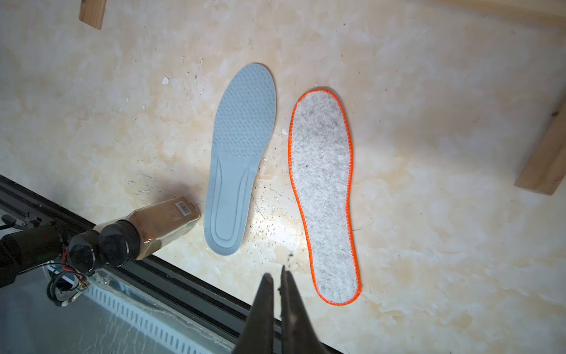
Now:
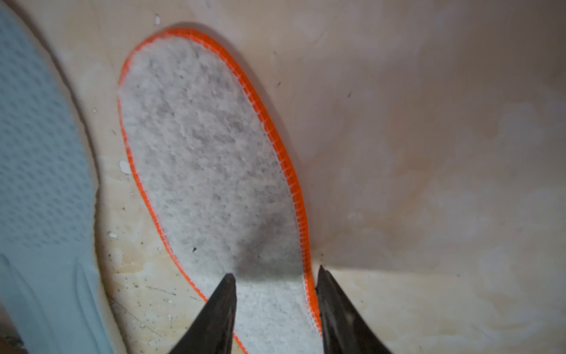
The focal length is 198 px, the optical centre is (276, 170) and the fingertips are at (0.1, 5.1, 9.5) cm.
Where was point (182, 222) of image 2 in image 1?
[302, 156]
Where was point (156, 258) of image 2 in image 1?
[279, 174]
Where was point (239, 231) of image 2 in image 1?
[324, 164]
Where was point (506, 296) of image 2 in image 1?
[446, 231]
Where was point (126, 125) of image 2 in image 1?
[293, 115]
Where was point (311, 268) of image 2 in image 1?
[350, 190]
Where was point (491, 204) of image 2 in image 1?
[436, 178]
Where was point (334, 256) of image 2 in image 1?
[362, 189]
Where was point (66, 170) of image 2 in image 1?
[263, 127]
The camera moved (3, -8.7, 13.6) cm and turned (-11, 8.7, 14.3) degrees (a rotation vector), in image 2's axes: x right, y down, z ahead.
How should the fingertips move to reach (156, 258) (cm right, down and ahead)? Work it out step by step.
Same point in image 1: (279, 174)
Lens distortion: small
Without the rotation = (279, 174) rotated by (11, -8.7, -14.3) degrees = (245, 139)
Disparity in y = 139 − 258 = -119 px
Pixels from centre = 139 − 170 = -31 px
Depth = (focal length × move down − pixels from centre × move ahead) ÷ disparity = (198 × (-8.7) − (-31) × 13.6) ÷ (-119) = (-1722.6 − (-421.6)) ÷ (-119) = -1301 ÷ (-119) = 10.9 cm
Right of the camera ≈ -6.6 cm
Down from the camera ≈ 4.5 cm
Offset = (right, down, depth) − fingertips = (-6.6, 4.5, 10.9) − (0.1, 5.1, 9.5) = (-6.7, -0.6, 1.4) cm
Between the fingers? no
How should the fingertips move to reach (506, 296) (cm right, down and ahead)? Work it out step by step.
Same point in image 1: (446, 231)
Lens distortion: small
Without the rotation = (446, 231) rotated by (11, -8.7, -14.3) degrees = (401, 153)
Disparity in y = 153 − 296 = -143 px
Pixels from centre = 153 − 170 = -17 px
Depth = (focal length × move down − pixels from centre × move ahead) ÷ disparity = (198 × (-8.7) − (-17) × 13.6) ÷ (-143) = (-1722.6 − (-231.2)) ÷ (-143) = -1491.4 ÷ (-143) = 10.4 cm
Right of the camera ≈ 12.1 cm
Down from the camera ≈ 6.2 cm
Offset = (right, down, depth) − fingertips = (12.1, 6.2, 10.4) − (0.1, 5.1, 9.5) = (12.0, 1.1, 0.9) cm
Between the fingers? no
